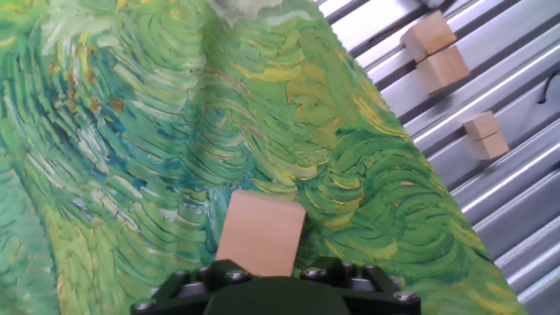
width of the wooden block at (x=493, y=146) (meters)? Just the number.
0.019
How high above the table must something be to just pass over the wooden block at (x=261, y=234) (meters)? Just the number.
0.061
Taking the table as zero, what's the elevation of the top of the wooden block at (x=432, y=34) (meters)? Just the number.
0.033
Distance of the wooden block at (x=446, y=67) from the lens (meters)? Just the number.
0.355
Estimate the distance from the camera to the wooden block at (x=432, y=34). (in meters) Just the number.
0.355
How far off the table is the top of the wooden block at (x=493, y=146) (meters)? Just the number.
0.021
